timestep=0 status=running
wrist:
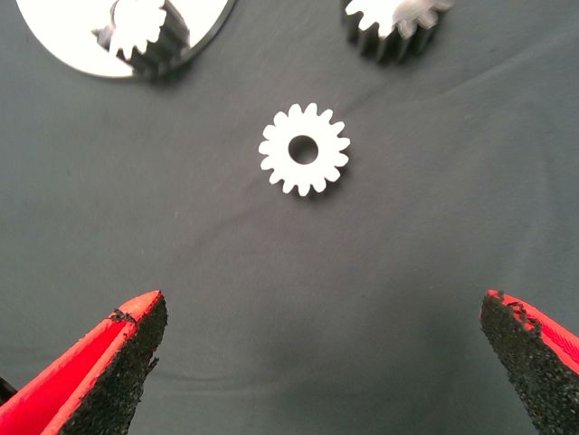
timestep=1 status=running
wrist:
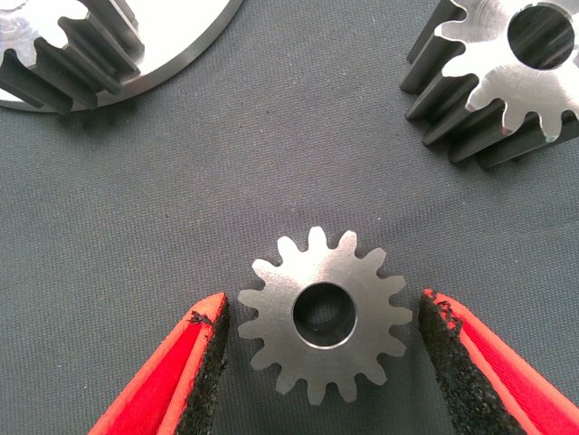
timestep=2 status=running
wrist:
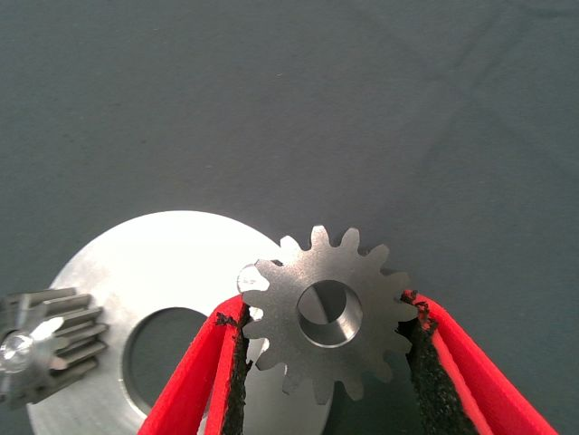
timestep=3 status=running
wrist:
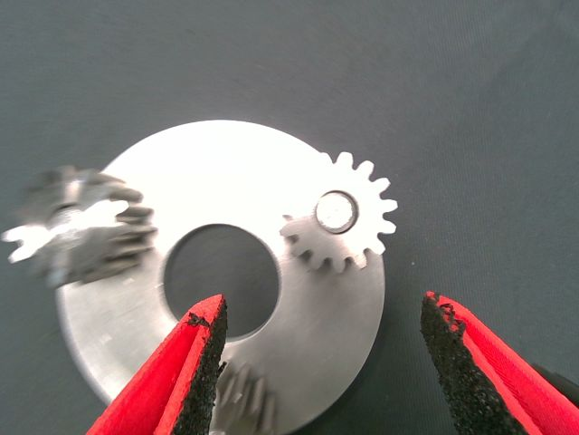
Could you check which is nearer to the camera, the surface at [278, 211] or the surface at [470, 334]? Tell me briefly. The surface at [470, 334] is the nearer one.
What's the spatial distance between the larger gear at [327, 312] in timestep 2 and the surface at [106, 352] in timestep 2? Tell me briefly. 4.0 in or so.
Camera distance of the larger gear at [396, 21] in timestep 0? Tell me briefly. 5.8 in.
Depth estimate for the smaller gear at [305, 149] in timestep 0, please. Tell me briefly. Its depth is about 7.0 in.
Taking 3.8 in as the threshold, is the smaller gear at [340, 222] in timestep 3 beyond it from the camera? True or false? true
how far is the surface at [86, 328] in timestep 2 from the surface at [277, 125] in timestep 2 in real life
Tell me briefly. Around 4.9 in.
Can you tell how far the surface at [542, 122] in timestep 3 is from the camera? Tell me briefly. It's roughly 6.2 in from the lens.
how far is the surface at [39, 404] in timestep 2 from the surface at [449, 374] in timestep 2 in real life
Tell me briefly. 6.8 in or so.
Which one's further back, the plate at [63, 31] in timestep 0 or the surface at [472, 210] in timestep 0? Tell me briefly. The plate at [63, 31] in timestep 0.
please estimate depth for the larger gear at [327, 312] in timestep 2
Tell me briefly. Depth: 6.1 in.
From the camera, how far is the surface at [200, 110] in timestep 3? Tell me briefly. Roughly 6.1 in.
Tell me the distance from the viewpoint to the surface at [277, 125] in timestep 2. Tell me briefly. Maybe 6.8 in.
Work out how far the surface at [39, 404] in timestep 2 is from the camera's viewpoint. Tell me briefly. Approximately 6.0 in.
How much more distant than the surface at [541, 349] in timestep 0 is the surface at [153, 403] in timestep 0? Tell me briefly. Close to 5.1 in.
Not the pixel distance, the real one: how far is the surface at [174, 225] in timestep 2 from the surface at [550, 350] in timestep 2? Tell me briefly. 7.2 in or so.
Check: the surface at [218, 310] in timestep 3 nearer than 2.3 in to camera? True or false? false
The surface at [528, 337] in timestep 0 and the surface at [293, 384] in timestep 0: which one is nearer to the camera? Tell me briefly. The nearer one is the surface at [528, 337] in timestep 0.
